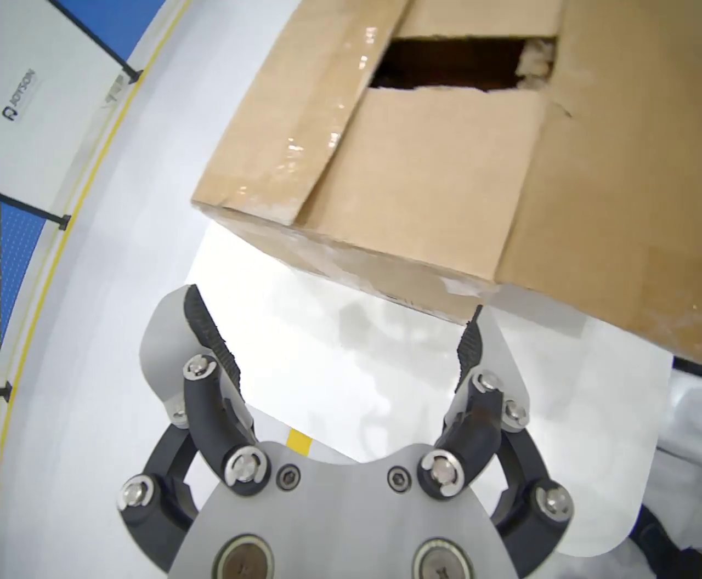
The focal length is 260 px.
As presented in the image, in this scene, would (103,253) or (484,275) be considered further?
(103,253)

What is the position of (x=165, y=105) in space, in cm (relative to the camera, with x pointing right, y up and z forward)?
(-132.9, 144.4, 188.8)

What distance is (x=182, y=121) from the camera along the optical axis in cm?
174.7

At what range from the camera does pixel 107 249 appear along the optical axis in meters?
1.71

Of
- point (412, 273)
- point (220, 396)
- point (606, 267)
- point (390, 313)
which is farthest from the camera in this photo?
point (390, 313)

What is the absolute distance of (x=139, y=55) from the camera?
84.84 inches

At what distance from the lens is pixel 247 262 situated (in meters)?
0.39

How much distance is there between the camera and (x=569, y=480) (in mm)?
204

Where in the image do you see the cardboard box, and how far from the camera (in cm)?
(439, 181), 14.9 cm

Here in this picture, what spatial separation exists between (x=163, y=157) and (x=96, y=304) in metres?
1.06

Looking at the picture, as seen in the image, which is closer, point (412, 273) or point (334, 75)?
point (412, 273)

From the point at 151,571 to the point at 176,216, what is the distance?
1.80 meters

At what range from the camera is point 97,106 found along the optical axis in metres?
2.02

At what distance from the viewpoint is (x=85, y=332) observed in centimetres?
159.1

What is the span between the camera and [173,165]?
1655 millimetres

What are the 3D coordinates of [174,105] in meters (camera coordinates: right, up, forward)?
(-1.227, 1.404, 1.842)

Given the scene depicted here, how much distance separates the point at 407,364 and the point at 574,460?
16.1 centimetres

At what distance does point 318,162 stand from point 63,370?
2.37 meters
